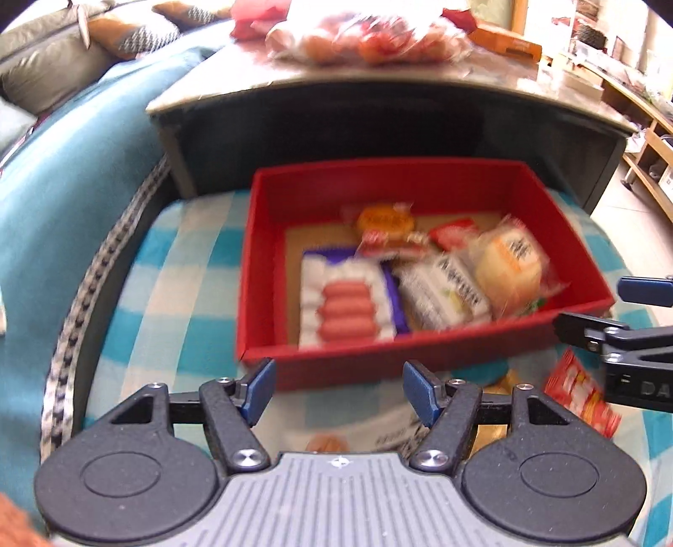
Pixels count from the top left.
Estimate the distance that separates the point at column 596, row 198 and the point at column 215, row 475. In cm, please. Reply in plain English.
A string stretched from the point at column 596, row 198 to the point at column 215, row 475 would measure 57.9 cm.

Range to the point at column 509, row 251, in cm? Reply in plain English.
Relative to the camera, the point at column 509, row 251 sits at a depth of 22.0 cm.

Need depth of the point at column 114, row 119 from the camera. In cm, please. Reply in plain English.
The point at column 114, row 119 is at a depth of 25.9 cm.

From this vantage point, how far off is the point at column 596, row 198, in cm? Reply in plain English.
The point at column 596, row 198 appears at a camera distance of 36.6 cm.

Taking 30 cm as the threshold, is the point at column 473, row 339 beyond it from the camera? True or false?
False.

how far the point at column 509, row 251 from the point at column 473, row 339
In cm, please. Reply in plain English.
The point at column 473, row 339 lies at a distance from the point at column 509, row 251 of about 9.1 cm.

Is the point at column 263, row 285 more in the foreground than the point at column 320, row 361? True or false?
False.

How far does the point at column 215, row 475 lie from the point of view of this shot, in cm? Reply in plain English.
The distance from the camera to the point at column 215, row 475 is 5.0 cm.

